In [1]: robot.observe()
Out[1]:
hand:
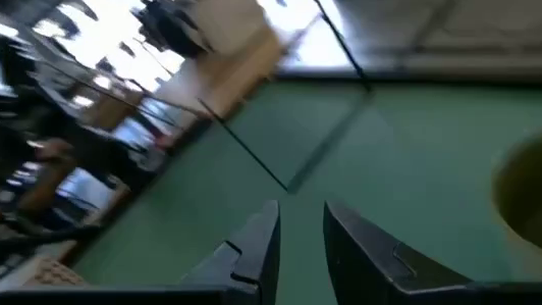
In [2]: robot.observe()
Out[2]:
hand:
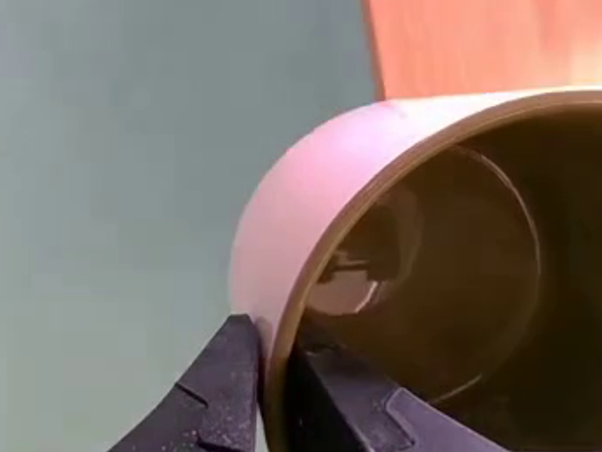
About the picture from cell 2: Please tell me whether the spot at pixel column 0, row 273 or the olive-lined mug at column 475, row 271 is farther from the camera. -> spot at pixel column 0, row 273
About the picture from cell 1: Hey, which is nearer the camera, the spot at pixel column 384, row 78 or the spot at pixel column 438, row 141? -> spot at pixel column 438, row 141
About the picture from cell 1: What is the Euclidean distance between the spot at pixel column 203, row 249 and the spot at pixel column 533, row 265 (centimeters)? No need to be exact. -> 40
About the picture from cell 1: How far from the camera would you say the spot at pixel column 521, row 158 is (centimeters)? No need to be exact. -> 21
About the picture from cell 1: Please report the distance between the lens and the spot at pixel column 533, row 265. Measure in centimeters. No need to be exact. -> 17
